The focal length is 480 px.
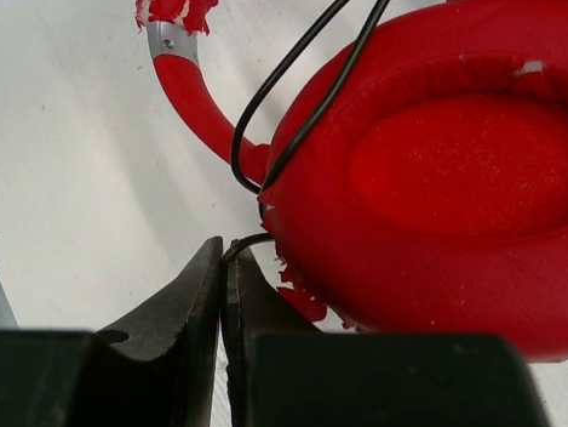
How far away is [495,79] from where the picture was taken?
10.8cm

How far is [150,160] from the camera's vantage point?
26.6 cm

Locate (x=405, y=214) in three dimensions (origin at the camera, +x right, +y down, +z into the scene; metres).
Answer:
(0.027, 0.000, 0.110)

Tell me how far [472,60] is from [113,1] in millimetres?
248

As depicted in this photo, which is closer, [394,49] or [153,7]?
[394,49]

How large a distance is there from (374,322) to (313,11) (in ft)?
0.70

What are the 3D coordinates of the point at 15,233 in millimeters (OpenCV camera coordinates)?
(-160, 12, 270)

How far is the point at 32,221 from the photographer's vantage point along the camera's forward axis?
0.27 m

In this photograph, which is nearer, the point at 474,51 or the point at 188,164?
the point at 474,51

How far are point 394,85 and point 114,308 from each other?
20.7 centimetres

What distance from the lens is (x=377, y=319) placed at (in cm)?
10.3

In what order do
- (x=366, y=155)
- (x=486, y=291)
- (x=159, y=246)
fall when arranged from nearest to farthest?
(x=486, y=291), (x=366, y=155), (x=159, y=246)

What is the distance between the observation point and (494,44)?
0.346ft

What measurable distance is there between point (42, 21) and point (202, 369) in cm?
29.6

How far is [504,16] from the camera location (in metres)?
0.11

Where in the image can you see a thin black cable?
(359, 47)

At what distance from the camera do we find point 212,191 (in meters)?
0.26

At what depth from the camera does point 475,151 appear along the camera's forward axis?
0.11 m
